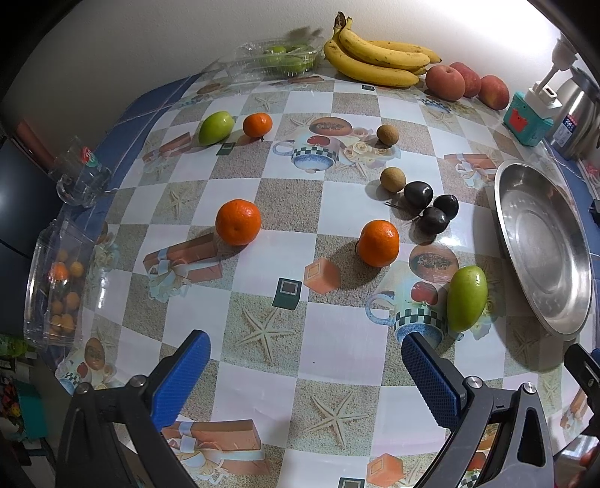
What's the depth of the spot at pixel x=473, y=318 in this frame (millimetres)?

139 millimetres

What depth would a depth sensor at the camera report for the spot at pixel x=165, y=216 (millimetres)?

230 millimetres

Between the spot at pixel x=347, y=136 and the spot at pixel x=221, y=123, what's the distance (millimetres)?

159 millimetres

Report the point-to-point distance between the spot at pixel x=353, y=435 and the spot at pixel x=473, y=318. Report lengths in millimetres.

131 millimetres

